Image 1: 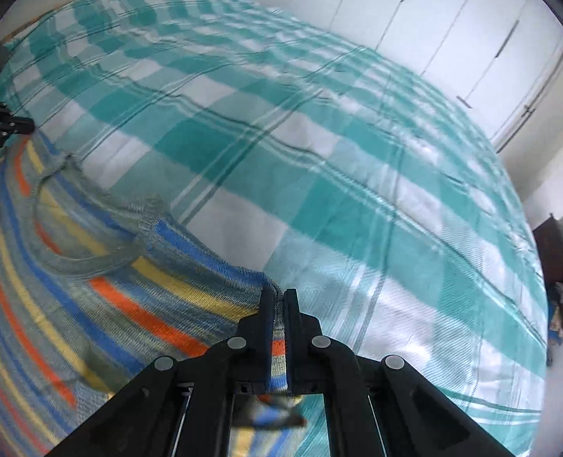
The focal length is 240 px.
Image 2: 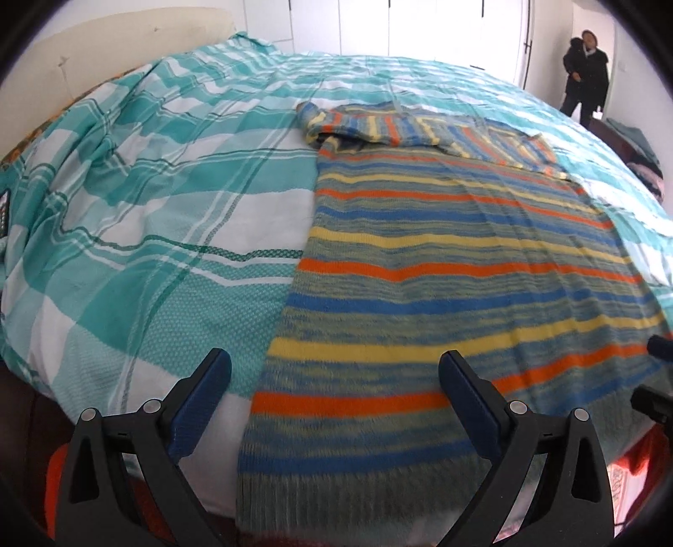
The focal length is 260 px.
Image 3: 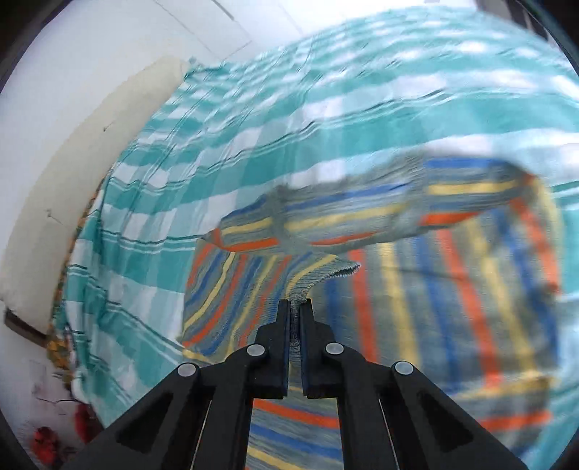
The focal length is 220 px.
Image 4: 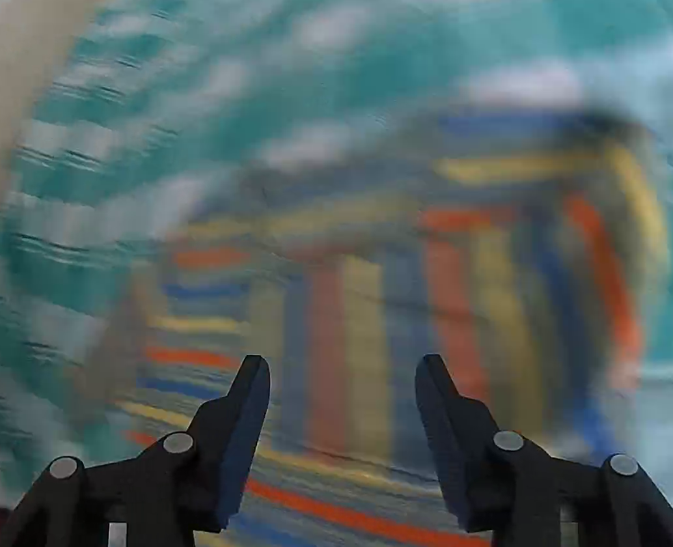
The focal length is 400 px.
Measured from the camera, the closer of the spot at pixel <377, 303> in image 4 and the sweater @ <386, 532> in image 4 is the sweater @ <386, 532> in image 4.
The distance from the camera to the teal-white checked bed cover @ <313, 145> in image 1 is 28.4 centimeters.
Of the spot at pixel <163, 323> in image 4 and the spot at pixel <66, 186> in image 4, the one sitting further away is the spot at pixel <66, 186> in image 4.
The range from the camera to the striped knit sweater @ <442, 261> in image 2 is 15.9 centimeters.
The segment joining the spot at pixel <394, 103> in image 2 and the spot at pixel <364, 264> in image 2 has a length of 40.3 centimeters.
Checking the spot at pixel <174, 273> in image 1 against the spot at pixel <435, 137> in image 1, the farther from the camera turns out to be the spot at pixel <435, 137> in image 1.
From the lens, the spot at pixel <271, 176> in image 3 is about 30.2 centimeters away.
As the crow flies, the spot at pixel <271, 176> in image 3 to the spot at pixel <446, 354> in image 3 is 28.9 centimeters.
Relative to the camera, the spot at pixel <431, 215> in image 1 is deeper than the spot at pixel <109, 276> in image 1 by 12.9 centimeters.
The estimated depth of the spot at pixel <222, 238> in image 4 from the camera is 34.6 centimeters.
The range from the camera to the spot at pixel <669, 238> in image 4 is 13.5 centimeters.
